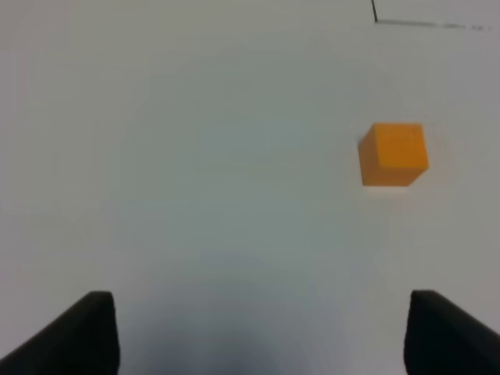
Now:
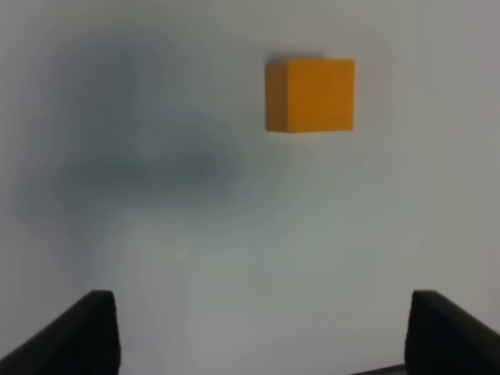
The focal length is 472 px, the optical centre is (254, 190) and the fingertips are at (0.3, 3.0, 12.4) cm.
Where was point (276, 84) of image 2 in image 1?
[367, 147]
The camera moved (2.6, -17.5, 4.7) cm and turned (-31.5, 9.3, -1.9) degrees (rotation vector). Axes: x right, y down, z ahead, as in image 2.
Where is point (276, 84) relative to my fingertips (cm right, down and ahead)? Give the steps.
Match in image 1: (367, 147)
Lens distortion: small
With the camera's turn undone = (367, 147) rotated by (31.5, -9.3, 1.9) degrees = (310, -152)
Disparity in y = -152 − 84 = -236 px
Pixels from centre = -152 − 190 = -342 px
Depth = (focal length × move down − pixels from centre × move ahead) ÷ disparity = (472 × (-17.5) − (-342) × 4.7) ÷ (-236) = (-8260 − (-1607.4)) ÷ (-236) = -6652.6 ÷ (-236) = 28.2 cm
Right of the camera = (x − centre x) × depth ÷ focal length = (276 − 254) × 28.2 ÷ 472 = 1.3 cm
Down from the camera = (y − centre y) × depth ÷ focal length = (84 − 190) × 28.2 ÷ 472 = -6.3 cm
From the fingertips = (right, down, depth) − fingertips = (1.3, -6.3, 28.2) − (0.3, 3.0, 12.4) = (1.0, -9.3, 15.8) cm
If I closed now, would that point be between the fingertips? no
